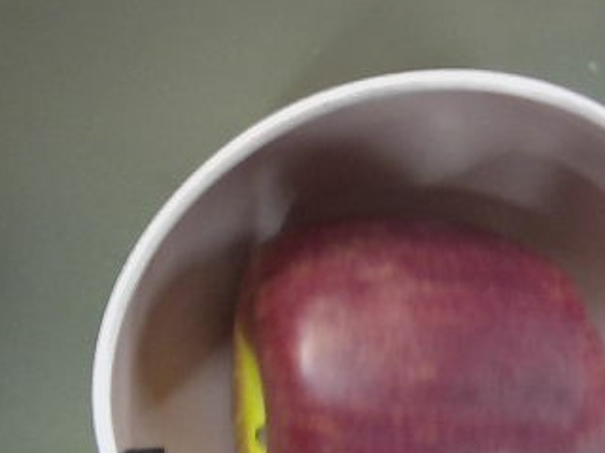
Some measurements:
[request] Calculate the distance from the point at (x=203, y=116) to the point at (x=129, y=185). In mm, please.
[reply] approximately 23 mm
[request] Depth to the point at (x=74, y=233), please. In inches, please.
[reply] approximately 7.9 in
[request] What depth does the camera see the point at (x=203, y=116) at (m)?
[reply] approximately 0.193 m
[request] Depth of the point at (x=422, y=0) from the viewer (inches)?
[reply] approximately 7.4 in
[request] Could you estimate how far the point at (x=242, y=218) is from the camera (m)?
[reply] approximately 0.176 m
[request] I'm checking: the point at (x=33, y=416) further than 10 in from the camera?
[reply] no
